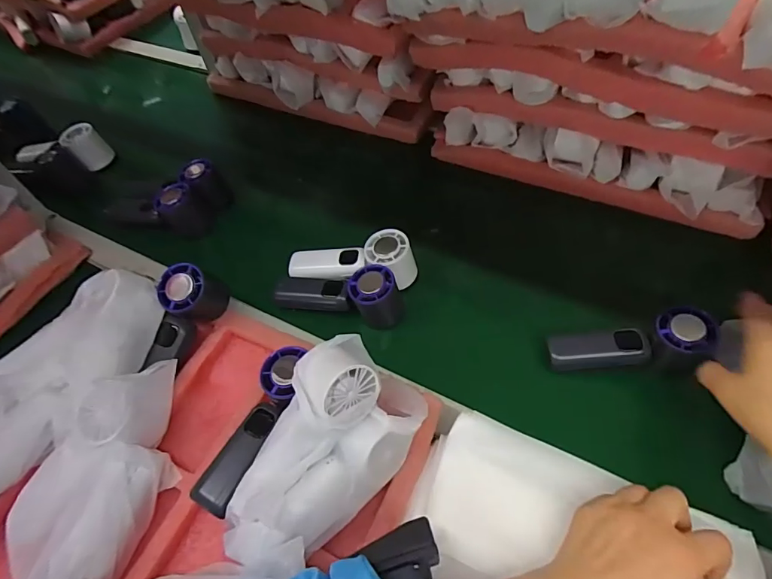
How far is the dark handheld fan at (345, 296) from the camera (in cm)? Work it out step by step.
Endpoints: (277, 283), (403, 314)
True size ≈ 15.5 cm
Apparent size = √((403 − 277)² + (314 − 283)²) = 130 px
Focal length ≈ 430 px
Depth = focal length × true size / apparent size = 430 × 15.5 / 130 = 51.3 cm
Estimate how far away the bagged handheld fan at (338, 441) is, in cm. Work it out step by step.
Endpoints: (361, 337), (246, 567)
True size ≈ 20.7 cm
Apparent size = √((361 − 246)² + (567 − 337)²) = 257 px
Depth = focal length × true size / apparent size = 430 × 20.7 / 257 = 34.6 cm
